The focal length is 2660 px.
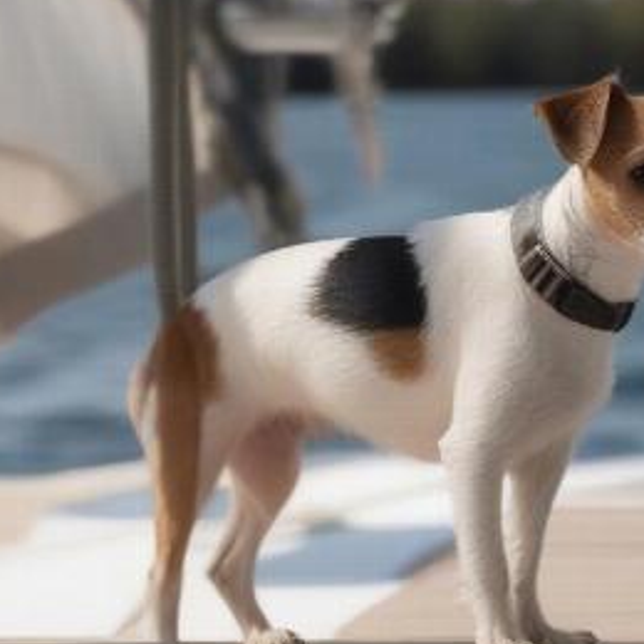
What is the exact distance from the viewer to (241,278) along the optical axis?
8.88 feet

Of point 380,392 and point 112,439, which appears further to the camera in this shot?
point 112,439

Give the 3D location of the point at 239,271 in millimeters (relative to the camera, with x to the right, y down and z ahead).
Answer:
(-85, -52, 2717)

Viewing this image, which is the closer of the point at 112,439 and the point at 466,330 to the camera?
the point at 466,330

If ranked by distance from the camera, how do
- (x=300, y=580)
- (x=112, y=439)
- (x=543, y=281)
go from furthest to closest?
1. (x=112, y=439)
2. (x=300, y=580)
3. (x=543, y=281)

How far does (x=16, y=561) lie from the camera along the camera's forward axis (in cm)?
414

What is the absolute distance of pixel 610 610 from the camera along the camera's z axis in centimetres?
313

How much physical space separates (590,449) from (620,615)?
7669 millimetres

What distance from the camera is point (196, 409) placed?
8.96 feet

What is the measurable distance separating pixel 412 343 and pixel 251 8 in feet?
7.01

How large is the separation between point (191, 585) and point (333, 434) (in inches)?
35.1

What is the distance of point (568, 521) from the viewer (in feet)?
12.9

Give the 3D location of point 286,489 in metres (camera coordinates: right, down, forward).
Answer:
(-0.04, 0.18, 2.84)

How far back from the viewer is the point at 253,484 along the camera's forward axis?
2825 millimetres

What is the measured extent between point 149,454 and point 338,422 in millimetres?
213

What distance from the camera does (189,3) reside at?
12.6 feet

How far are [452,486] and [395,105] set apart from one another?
64487 millimetres

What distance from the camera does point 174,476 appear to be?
8.96 feet

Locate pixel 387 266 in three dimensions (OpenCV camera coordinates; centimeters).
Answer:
(6, -5, 259)

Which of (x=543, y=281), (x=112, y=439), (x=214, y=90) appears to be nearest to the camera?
(x=543, y=281)

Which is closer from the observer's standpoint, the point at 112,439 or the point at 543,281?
the point at 543,281

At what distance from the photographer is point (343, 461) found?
5.08 m

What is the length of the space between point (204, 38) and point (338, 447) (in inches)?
62.6
